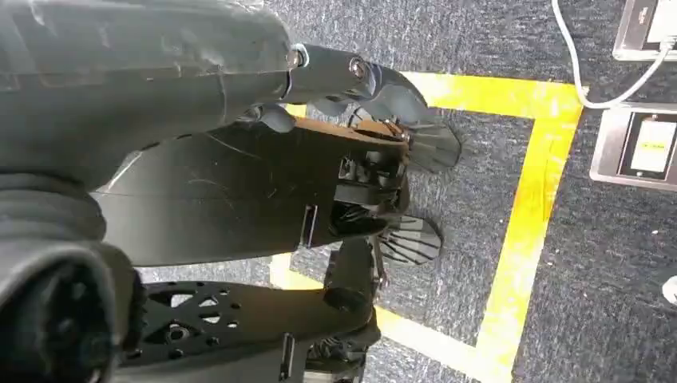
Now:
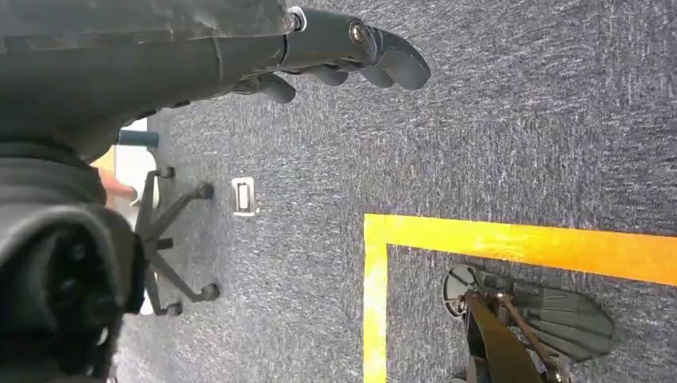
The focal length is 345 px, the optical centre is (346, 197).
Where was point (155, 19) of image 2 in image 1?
moved
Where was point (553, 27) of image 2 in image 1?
out of view
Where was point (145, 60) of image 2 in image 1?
moved
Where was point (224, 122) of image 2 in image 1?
out of view
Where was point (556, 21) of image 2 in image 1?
out of view
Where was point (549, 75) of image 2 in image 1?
out of view
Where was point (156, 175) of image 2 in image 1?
out of view
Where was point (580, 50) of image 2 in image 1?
out of view
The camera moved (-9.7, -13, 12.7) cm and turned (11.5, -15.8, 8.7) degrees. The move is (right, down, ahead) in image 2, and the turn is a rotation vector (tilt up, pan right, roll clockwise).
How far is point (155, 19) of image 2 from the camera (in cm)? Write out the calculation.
In image 1: it moved, so can't triangulate
Depth ≈ 17.4 cm
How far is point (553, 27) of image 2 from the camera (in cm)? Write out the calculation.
In image 1: out of view, so can't triangulate
Depth ≈ 60.1 cm
